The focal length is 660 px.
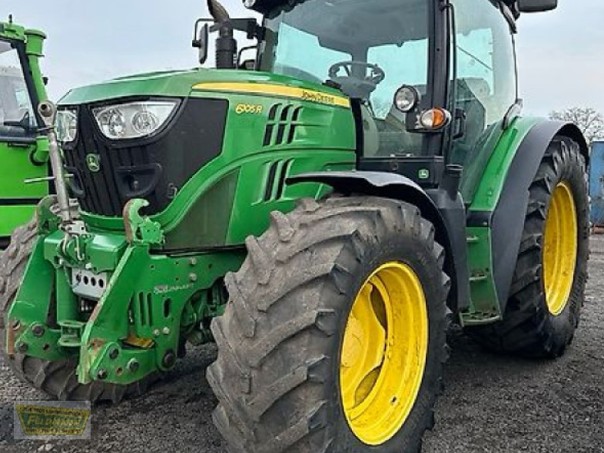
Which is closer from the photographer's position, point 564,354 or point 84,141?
point 84,141

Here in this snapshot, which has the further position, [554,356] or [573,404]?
[554,356]

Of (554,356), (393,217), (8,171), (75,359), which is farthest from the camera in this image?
(8,171)

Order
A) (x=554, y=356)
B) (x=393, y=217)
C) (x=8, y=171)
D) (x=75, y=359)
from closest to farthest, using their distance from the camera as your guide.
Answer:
1. (x=393, y=217)
2. (x=75, y=359)
3. (x=554, y=356)
4. (x=8, y=171)

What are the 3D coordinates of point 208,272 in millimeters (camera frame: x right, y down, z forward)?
(-414, 203, 2928)

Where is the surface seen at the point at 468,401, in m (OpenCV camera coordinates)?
(0.91, 0.96, 3.61)

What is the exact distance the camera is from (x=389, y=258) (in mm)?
2712

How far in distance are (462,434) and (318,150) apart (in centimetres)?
153

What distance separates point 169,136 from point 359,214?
33.1 inches

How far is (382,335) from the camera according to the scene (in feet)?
9.94

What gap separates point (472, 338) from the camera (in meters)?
4.50

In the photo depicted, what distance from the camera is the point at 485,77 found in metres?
4.18

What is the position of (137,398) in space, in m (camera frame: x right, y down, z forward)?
(-0.92, 0.96, 3.69)

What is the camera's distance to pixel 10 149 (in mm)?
6313

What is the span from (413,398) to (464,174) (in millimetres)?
1453

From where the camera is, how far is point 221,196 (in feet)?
9.42

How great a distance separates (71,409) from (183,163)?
1525mm

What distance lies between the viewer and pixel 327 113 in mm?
3215

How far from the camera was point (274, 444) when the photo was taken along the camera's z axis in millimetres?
2269

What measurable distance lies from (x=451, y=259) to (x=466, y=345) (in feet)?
5.27

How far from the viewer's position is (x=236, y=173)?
2881 mm

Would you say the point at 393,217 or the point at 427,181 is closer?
the point at 393,217

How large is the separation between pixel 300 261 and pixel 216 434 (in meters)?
1.21
